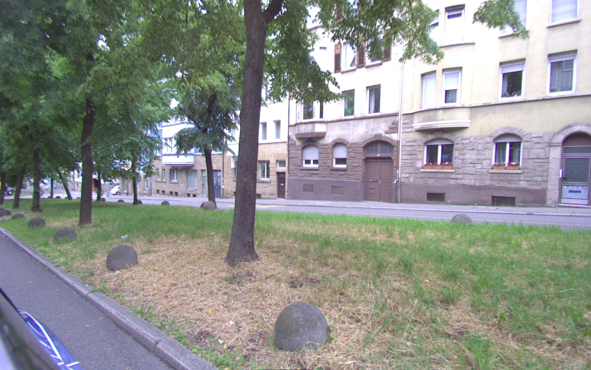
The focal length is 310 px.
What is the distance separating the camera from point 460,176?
1603 cm

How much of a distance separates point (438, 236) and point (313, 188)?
16.5 meters

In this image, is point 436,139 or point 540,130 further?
point 436,139

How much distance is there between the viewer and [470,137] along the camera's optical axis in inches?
618

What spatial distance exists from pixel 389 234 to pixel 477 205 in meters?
11.4

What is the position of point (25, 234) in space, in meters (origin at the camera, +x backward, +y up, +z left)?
(-9.58, -1.53, 8.28)

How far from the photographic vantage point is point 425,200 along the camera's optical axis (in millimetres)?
17150

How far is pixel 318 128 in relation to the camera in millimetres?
21645

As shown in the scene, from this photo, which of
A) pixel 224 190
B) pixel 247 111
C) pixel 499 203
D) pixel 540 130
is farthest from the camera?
pixel 224 190

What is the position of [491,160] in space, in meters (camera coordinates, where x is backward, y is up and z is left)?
(-15.11, 1.14, -9.85)

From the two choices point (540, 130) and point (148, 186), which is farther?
point (148, 186)

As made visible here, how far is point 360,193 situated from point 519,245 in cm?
1502

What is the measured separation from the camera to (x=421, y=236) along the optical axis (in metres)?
6.18

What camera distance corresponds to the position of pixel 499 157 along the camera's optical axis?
15.5m

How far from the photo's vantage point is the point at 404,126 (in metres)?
17.9

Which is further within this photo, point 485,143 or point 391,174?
point 391,174

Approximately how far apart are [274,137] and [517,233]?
816 inches

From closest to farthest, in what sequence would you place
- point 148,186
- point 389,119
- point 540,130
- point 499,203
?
point 540,130 → point 499,203 → point 389,119 → point 148,186

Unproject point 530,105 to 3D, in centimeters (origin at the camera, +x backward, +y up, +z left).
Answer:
(-1408, 349, -1097)

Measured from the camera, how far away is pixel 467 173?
51.8 feet

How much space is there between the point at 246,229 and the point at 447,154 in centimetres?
1797

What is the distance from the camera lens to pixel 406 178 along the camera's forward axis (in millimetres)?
17918

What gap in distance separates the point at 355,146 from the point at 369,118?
6.23ft
